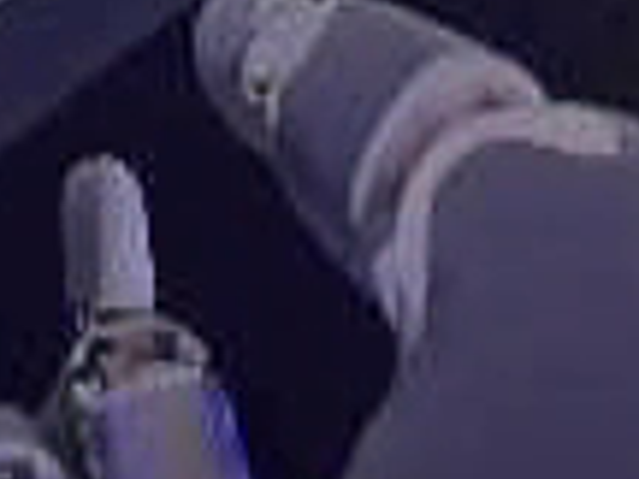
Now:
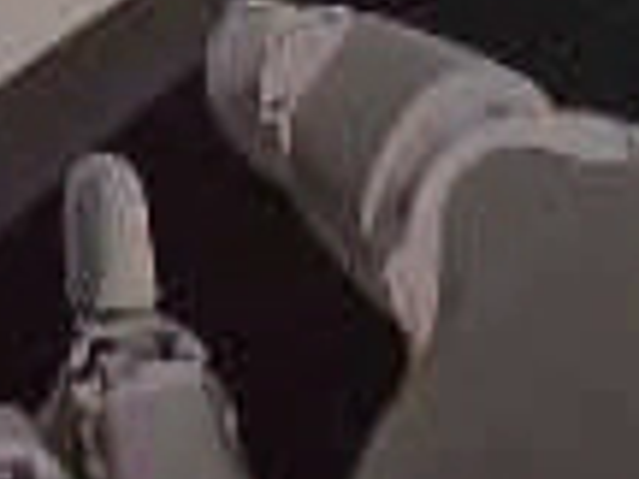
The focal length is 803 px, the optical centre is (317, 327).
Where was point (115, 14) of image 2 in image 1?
out of view
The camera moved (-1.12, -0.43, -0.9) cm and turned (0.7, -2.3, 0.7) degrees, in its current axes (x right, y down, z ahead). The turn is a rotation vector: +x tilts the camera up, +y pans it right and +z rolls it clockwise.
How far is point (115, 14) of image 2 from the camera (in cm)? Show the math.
Match in image 1: out of view, so can't triangulate
Estimated depth ≈ 32.9 cm
